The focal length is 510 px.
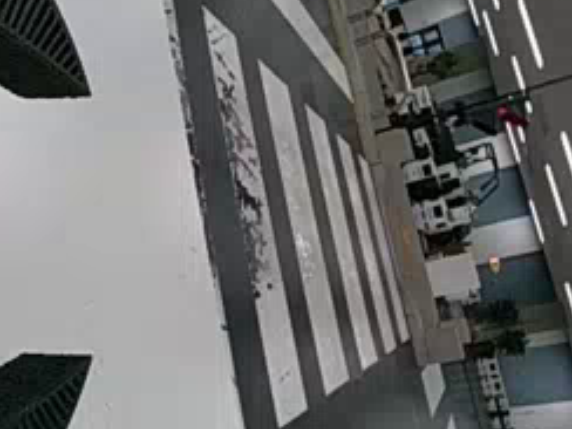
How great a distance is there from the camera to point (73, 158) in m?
0.46

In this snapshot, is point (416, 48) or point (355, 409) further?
point (416, 48)

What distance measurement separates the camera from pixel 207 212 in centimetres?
227.4

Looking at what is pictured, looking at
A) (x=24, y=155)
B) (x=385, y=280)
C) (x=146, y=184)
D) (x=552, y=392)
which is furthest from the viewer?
(x=552, y=392)

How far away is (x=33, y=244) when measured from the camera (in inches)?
15.53

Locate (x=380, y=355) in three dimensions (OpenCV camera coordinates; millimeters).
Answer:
(847, 1263, 4565)

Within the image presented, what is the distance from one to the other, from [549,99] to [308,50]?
17.120 ft

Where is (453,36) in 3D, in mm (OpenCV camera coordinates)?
(4662, -4969, 14379)

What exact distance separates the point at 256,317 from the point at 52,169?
209.6 cm

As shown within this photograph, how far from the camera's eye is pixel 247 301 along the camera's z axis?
2414 millimetres

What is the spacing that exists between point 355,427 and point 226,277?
1767 millimetres

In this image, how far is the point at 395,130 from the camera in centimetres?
687.0

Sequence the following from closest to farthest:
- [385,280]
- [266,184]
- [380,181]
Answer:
[266,184], [385,280], [380,181]

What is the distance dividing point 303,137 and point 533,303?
39.647 ft

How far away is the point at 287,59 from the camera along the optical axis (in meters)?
4.23

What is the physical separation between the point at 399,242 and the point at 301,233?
12.993 feet

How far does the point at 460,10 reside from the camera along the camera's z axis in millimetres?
14352

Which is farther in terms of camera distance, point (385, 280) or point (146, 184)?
point (385, 280)

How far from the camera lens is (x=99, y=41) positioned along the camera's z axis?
0.55 m

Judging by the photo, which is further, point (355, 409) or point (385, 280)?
point (385, 280)

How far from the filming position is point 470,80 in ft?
46.41

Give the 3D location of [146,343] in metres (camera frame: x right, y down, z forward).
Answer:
(-0.135, 0.125, 0.487)

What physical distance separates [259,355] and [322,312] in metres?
1.08
